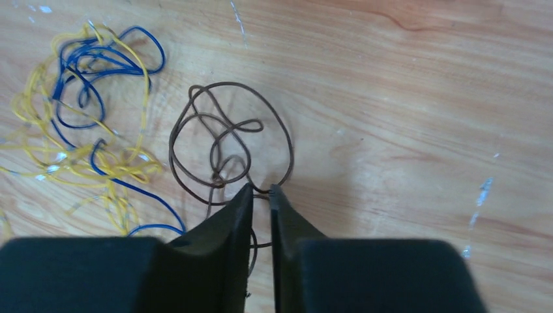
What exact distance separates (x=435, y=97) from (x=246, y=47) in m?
0.105

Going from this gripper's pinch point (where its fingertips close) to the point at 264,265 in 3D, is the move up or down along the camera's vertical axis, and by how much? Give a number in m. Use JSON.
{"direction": "down", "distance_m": 0.045}

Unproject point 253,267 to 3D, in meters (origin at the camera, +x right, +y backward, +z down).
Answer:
(-0.012, -0.164, 0.066)

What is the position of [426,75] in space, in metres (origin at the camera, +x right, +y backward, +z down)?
(0.078, -0.142, -0.041)

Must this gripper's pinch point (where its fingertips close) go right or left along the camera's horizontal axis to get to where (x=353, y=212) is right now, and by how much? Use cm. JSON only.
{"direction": "right", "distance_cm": 4.9}

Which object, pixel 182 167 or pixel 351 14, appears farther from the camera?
pixel 182 167

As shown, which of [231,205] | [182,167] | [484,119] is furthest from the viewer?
[182,167]

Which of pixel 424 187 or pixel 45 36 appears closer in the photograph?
pixel 424 187

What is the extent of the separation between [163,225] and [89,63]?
0.115 metres

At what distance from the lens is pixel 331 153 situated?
0.153 metres

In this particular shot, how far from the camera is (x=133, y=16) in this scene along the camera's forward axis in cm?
17.6

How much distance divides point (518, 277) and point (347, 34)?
0.489ft

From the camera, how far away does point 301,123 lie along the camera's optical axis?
156 mm

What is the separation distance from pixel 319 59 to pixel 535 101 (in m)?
0.106

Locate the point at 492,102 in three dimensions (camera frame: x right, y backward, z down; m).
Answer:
(0.108, -0.137, -0.026)

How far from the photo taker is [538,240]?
0.134 metres

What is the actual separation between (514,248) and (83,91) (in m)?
0.263

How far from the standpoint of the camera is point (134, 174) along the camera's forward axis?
17.8 centimetres

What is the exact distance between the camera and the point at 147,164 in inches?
6.93

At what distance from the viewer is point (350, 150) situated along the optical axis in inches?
5.95

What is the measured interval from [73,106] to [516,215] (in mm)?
267

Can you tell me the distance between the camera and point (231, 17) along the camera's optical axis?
16.3cm

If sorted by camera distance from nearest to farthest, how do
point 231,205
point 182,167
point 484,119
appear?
point 231,205 → point 484,119 → point 182,167

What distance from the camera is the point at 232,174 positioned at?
6.50 inches

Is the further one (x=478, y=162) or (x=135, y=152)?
(x=135, y=152)

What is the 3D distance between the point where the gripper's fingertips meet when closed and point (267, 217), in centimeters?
2.1

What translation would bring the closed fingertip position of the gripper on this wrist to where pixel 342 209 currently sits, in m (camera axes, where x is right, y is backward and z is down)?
(0.043, -0.004, 0.010)
